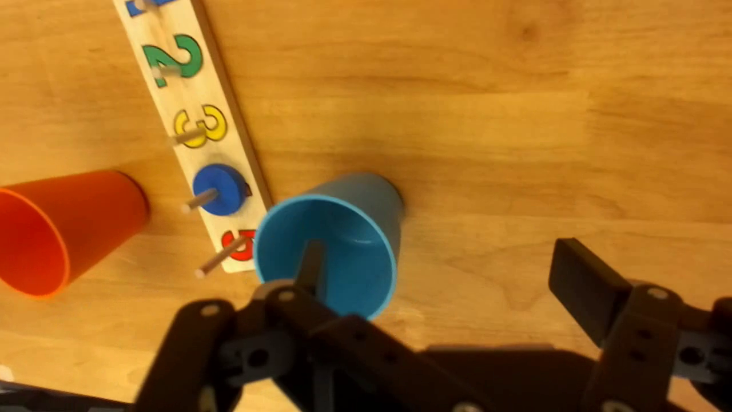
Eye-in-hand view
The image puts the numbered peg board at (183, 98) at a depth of 0.282 meters.
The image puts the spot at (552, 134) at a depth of 0.246 meters.
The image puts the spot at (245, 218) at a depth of 0.304 meters.
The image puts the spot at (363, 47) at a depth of 0.254 meters.
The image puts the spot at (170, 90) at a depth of 0.283 meters.
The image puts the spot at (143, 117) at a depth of 0.309 meters.
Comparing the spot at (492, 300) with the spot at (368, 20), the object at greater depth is the spot at (492, 300).
